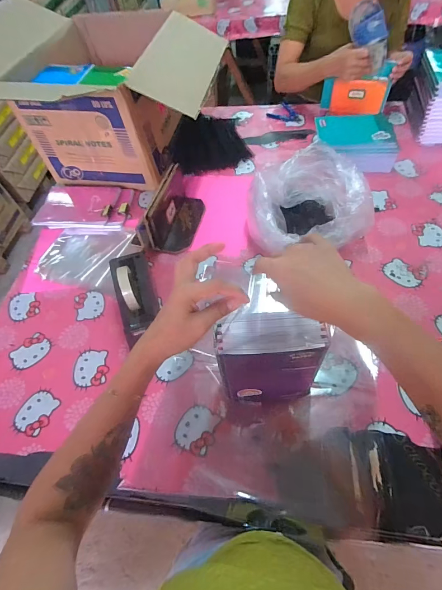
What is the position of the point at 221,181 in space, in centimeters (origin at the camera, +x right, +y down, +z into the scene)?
(0.3, -34.1, 96.5)

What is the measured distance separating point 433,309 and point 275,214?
1.309ft

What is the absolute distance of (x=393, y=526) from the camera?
49.1 cm

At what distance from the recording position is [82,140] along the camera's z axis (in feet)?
2.888

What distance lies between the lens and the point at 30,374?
0.689m

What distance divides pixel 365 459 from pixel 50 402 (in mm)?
603

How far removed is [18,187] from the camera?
2194mm

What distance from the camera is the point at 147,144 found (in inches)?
34.74

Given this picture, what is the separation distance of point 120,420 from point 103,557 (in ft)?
4.219

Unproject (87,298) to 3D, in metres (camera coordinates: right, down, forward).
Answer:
(-0.324, 0.009, 0.779)

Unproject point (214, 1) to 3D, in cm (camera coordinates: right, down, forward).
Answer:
(-4.0, -167.7, 183.4)

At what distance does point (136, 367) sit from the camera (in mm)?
374

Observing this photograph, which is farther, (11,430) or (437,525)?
(11,430)

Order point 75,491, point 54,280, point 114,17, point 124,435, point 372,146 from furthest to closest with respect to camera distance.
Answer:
point 114,17 > point 372,146 > point 54,280 > point 124,435 > point 75,491

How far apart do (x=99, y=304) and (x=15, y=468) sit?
35.6cm

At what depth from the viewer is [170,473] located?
562 mm

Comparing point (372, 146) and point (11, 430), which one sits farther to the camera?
point (372, 146)

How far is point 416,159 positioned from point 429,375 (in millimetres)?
922

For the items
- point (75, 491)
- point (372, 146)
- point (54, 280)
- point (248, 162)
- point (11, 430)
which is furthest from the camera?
point (248, 162)

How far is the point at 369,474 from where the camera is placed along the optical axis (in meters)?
0.531

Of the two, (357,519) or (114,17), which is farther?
(114,17)

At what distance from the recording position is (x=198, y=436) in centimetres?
58.7

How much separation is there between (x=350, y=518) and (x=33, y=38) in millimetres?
1425
